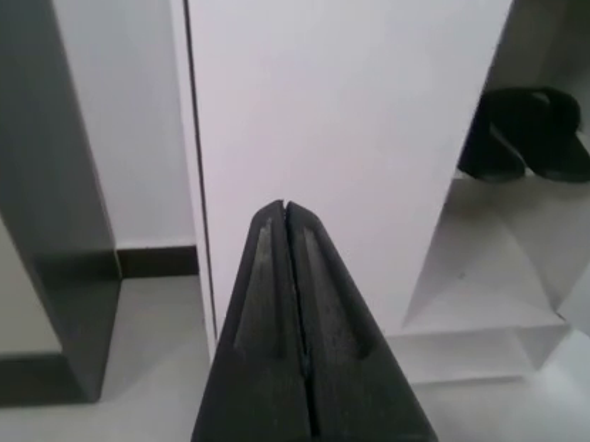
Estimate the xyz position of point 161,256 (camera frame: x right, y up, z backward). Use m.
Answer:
(-0.273, -0.072, -0.925)

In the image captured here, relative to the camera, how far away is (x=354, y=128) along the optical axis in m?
0.46

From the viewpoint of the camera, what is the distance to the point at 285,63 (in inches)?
15.96

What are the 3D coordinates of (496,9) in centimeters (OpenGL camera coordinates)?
(16.3, 17.3, -40.8)

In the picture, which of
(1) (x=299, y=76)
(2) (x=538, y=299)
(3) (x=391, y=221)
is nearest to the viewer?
(1) (x=299, y=76)

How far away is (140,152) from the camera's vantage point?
783 millimetres

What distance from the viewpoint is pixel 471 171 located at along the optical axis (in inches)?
23.78

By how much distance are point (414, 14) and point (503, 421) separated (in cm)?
65.0

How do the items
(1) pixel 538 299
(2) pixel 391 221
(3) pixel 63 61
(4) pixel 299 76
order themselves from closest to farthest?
(4) pixel 299 76 < (2) pixel 391 221 < (3) pixel 63 61 < (1) pixel 538 299

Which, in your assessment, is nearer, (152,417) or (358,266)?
(358,266)

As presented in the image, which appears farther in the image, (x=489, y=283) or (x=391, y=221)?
(x=489, y=283)

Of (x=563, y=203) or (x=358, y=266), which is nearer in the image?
(x=358, y=266)

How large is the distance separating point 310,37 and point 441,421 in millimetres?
624

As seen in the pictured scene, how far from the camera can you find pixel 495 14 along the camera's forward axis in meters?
0.41

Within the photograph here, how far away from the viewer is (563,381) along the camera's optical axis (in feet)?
2.68

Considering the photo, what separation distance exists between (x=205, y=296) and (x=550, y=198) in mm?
556

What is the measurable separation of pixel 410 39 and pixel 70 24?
19.21 inches

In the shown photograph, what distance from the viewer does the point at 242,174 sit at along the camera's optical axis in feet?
1.54

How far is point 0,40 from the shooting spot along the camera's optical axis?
0.47 metres

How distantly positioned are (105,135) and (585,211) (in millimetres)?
730

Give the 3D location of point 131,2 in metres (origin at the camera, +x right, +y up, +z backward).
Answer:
(-0.226, 0.301, -0.634)

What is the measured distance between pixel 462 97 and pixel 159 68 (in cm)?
44.9

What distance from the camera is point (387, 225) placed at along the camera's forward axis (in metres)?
0.55
